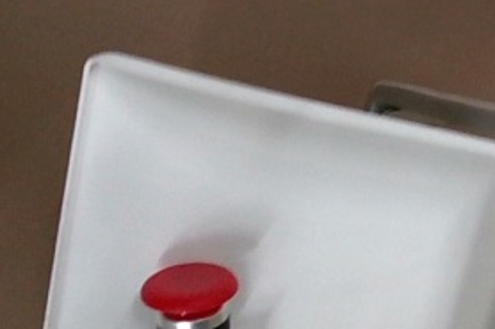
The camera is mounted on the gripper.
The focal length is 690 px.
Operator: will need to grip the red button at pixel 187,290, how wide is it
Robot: 3.8 cm
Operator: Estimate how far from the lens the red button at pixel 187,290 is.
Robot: 26.9 cm
